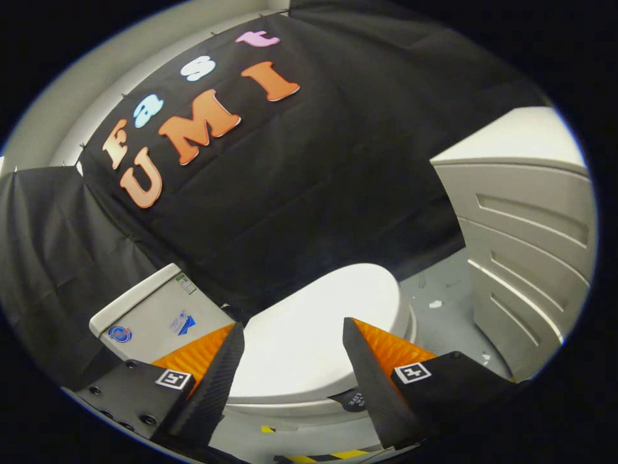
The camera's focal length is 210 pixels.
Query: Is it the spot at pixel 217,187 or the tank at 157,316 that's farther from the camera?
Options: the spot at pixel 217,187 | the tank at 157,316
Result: the spot at pixel 217,187
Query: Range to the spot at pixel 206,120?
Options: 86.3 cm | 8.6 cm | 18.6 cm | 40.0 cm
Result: 86.3 cm
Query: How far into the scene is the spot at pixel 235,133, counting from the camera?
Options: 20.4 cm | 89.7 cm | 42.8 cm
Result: 89.7 cm
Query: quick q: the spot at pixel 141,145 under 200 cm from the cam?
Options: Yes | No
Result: Yes
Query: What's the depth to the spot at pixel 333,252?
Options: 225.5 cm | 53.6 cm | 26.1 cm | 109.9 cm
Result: 109.9 cm
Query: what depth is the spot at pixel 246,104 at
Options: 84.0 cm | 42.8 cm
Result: 84.0 cm
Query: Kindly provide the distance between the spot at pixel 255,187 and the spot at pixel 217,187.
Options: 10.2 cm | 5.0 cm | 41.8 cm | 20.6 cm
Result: 20.6 cm
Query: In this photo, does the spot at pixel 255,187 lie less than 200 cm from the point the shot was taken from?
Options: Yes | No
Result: Yes
